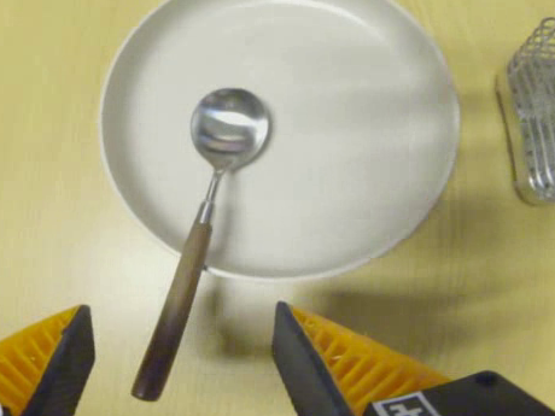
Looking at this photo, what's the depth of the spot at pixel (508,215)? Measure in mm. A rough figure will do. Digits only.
214
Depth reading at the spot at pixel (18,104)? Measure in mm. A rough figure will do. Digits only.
250
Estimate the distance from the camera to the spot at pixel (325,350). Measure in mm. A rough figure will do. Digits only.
122
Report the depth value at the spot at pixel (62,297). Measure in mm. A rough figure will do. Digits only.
219
